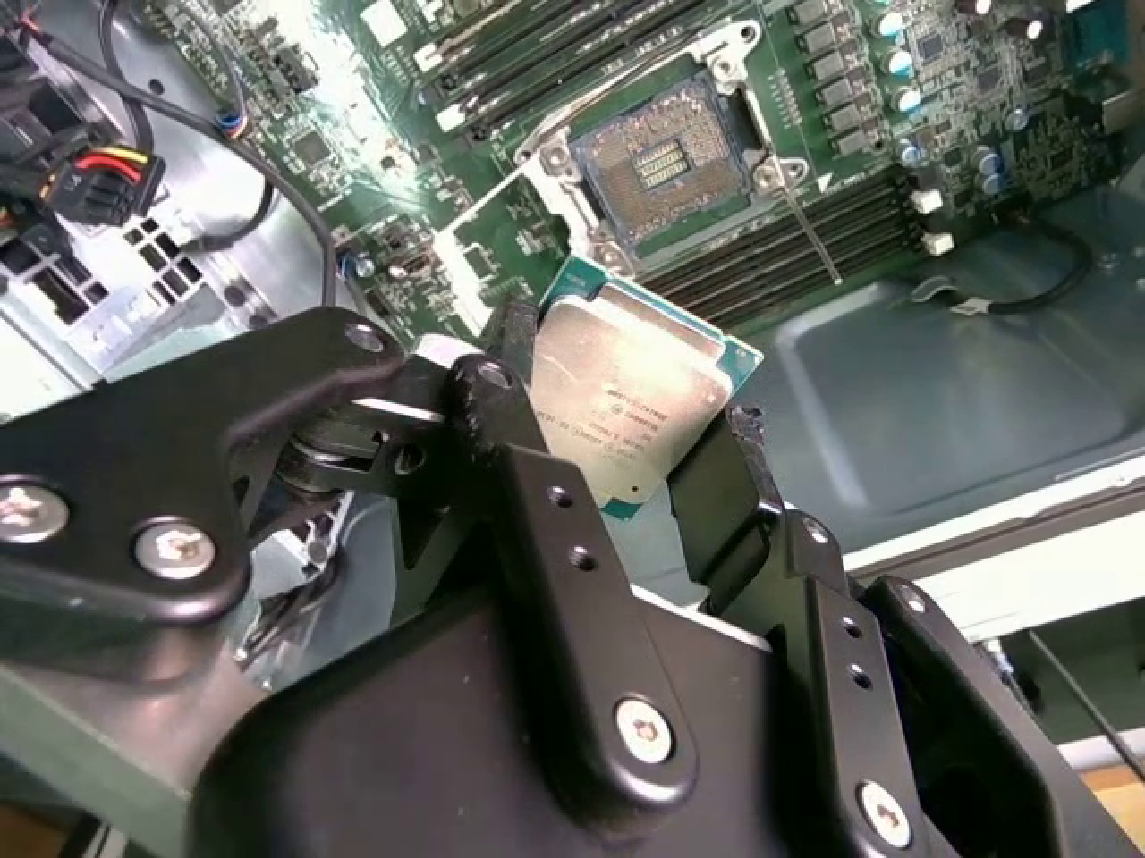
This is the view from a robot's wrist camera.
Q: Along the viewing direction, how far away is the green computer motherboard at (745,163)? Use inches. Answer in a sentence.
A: Its depth is about 11.1 in.
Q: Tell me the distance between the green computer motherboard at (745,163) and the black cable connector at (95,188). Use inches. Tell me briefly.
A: 8.9 in or so.
